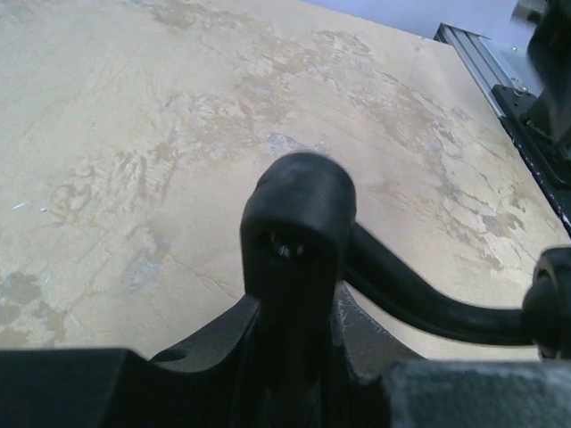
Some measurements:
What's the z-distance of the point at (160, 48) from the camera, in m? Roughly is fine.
0.39m
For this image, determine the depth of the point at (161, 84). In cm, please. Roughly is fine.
35cm
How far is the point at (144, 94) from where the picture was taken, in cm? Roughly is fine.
33cm
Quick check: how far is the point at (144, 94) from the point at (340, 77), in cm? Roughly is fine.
22cm
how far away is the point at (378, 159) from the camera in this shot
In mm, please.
348mm
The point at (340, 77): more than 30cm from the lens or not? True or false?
true
